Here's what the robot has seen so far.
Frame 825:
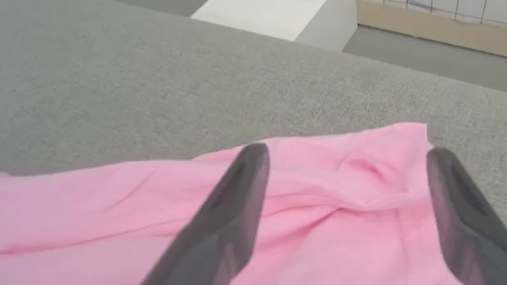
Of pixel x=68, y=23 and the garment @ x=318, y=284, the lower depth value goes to the garment @ x=318, y=284.
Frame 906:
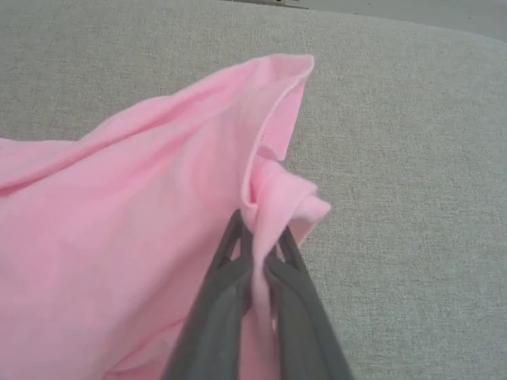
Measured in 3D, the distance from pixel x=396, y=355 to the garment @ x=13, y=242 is 20.9 cm.
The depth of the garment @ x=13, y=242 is 15.9 cm.
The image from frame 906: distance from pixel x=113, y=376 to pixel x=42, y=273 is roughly 5.9 cm
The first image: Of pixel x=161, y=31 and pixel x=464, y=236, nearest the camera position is pixel x=464, y=236.
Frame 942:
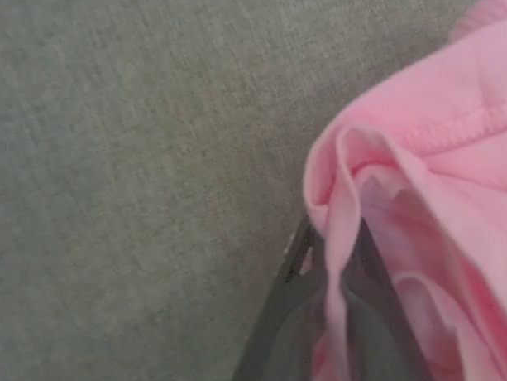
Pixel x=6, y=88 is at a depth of 10.1 cm.
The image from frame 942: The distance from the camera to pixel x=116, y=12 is 10.4 cm.
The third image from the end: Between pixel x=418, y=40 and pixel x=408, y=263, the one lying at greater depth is pixel x=418, y=40.
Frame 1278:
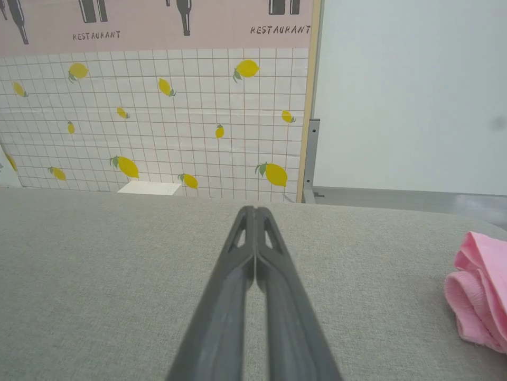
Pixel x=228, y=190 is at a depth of 101.2 cm.
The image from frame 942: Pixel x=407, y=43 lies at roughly 11.7 cm from the camera.
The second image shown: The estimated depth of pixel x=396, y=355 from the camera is 18.7 cm.
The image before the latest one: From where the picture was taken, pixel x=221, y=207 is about 10.9 cm away.
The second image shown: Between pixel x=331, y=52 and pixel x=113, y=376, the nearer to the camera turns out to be pixel x=113, y=376.
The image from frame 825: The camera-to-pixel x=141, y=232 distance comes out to 19.7 cm.
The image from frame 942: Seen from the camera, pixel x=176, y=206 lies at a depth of 10.7 cm.
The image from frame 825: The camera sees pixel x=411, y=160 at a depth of 20.0 cm.
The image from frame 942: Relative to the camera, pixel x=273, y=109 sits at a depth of 11.0 cm.
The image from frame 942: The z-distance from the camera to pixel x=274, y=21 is 11.0 cm.
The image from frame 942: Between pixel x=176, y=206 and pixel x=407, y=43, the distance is 8.2 cm.
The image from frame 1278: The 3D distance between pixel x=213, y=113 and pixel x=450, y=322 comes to 81.7 cm.
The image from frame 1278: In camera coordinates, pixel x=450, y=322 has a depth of 24.4 cm.
